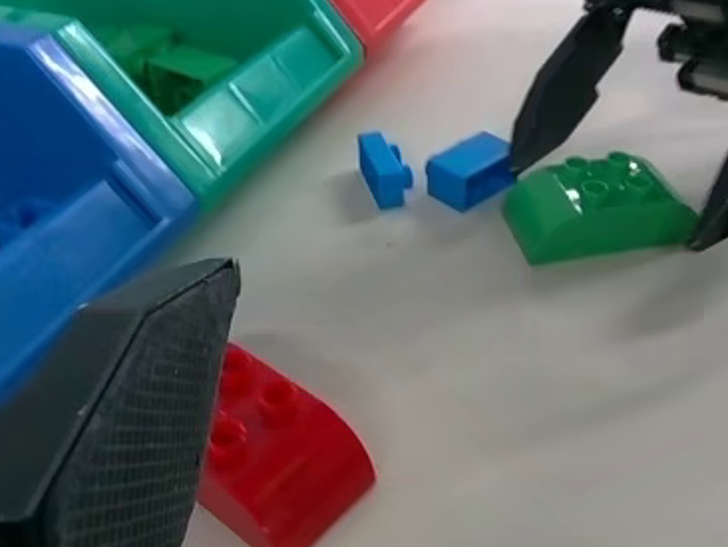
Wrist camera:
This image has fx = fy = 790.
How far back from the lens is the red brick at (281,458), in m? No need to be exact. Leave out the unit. 0.17
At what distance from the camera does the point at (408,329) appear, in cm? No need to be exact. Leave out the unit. 22
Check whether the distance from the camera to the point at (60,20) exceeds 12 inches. no
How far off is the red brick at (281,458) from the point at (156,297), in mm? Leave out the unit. 94
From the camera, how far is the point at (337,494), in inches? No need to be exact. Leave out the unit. 7
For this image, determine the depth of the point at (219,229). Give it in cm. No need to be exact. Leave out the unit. 27
